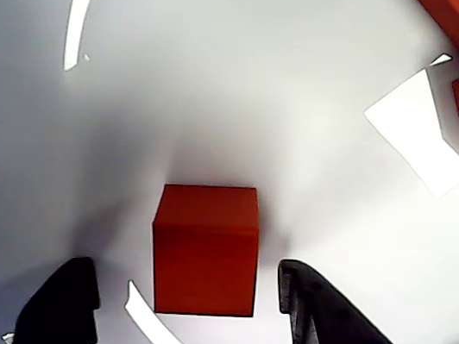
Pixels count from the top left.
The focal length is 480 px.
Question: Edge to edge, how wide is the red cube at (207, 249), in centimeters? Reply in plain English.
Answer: To grasp the red cube at (207, 249), the gripper must open about 2.0 centimeters.

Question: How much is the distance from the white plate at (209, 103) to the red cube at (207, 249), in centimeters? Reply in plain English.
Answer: The distance from the white plate at (209, 103) to the red cube at (207, 249) is 3.0 centimeters.

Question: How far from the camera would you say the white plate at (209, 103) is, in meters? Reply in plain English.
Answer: Looking through the camera, the white plate at (209, 103) is about 0.097 meters away.

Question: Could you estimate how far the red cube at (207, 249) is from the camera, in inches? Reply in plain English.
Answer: Looking through the camera, the red cube at (207, 249) is about 3.5 inches away.

